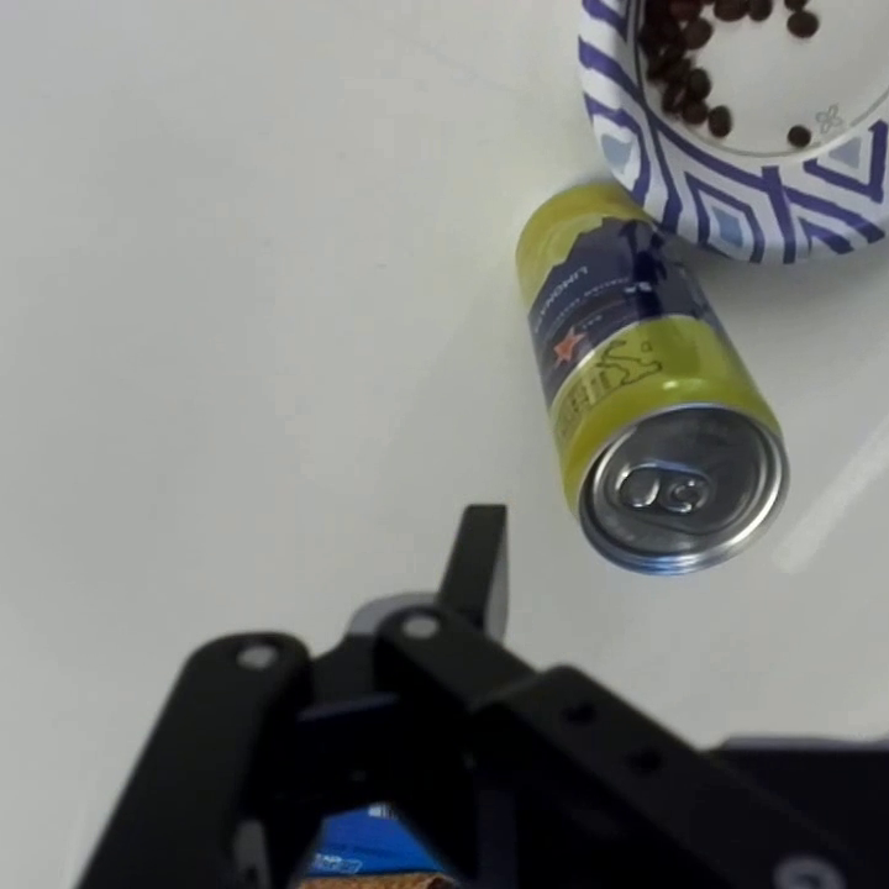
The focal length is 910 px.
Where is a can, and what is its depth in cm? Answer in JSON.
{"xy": [662, 417], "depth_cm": 21.4}
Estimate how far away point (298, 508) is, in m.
0.393
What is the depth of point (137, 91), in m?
0.286
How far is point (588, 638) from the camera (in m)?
0.472
